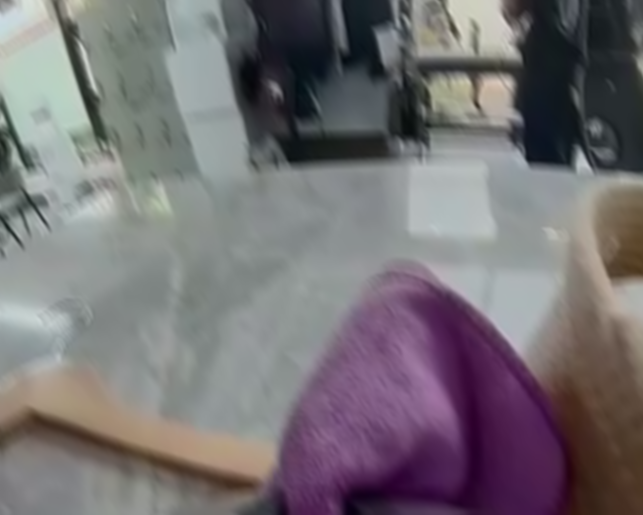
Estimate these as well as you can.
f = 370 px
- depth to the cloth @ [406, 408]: 94mm.
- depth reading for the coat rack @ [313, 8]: 2037mm.
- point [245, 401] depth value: 189mm.
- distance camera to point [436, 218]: 346mm.
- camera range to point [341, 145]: 2882mm.
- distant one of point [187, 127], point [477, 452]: Point [187, 127].
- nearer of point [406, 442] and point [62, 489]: Point [406, 442].
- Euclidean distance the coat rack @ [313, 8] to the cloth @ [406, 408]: 2476mm.
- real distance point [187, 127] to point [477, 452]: 3211mm.
